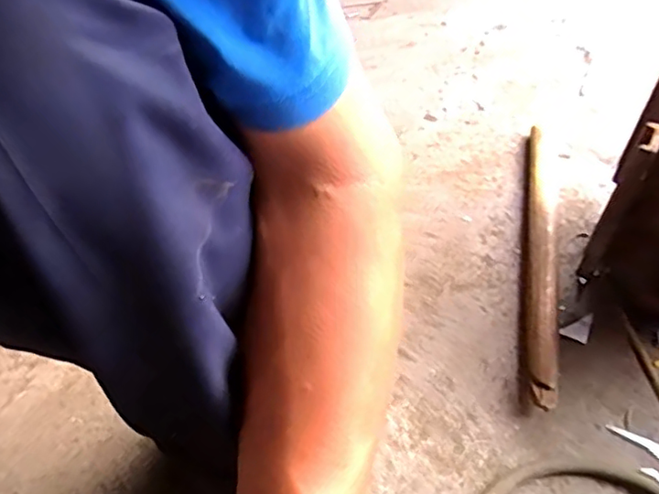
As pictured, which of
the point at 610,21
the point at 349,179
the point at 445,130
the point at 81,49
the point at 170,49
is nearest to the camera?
the point at 81,49

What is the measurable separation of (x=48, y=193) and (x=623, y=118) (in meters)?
0.840

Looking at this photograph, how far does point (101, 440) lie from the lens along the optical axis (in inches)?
22.53

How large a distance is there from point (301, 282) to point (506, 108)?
2.248 feet

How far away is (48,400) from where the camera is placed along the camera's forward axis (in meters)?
0.593

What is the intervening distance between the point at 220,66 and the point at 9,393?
52.0 centimetres

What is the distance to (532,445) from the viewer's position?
571 millimetres

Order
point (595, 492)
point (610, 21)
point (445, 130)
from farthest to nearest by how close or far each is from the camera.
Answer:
point (610, 21) > point (445, 130) > point (595, 492)

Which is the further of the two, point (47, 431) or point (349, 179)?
point (47, 431)

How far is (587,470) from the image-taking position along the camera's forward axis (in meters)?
0.556

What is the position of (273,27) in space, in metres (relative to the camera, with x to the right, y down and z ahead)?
(-0.020, -0.078, 0.216)

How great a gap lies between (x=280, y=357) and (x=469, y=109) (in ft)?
2.256

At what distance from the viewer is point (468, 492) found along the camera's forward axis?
0.543m

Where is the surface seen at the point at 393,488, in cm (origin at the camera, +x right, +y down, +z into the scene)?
(5.6, 21.5, 54.4)

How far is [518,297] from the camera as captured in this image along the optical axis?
675mm

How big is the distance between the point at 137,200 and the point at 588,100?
841 mm

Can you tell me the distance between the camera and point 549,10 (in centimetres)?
105.6

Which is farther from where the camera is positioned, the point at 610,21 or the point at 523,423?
the point at 610,21

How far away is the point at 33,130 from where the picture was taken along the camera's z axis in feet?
0.572

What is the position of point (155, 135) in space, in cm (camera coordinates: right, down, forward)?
(-5.8, -3.7, 19.8)

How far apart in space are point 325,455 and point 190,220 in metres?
0.121

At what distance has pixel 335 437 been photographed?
269mm

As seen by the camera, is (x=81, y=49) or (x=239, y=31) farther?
(x=239, y=31)
